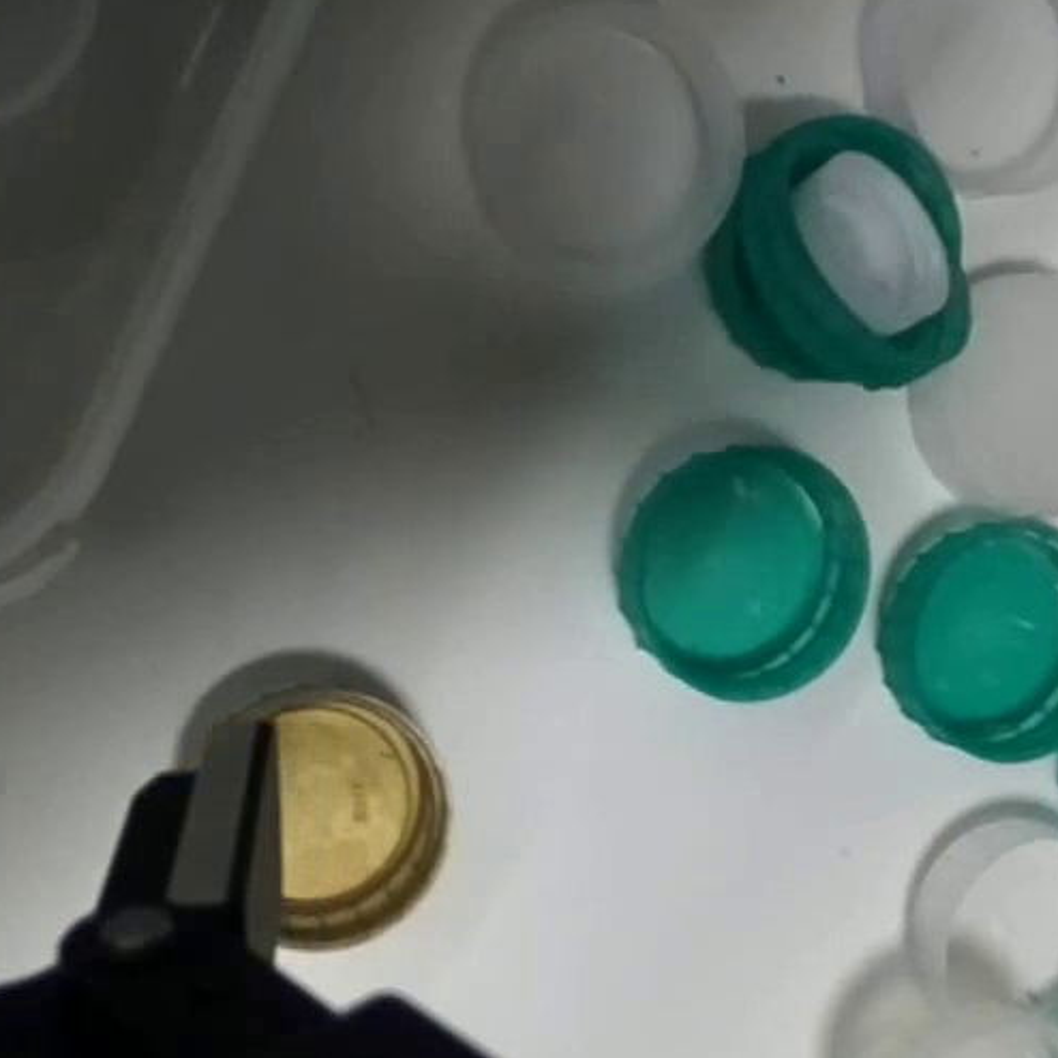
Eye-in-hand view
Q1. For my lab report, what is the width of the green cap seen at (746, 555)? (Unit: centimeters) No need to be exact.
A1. 4 cm

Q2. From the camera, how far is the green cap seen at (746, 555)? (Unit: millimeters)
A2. 236 mm

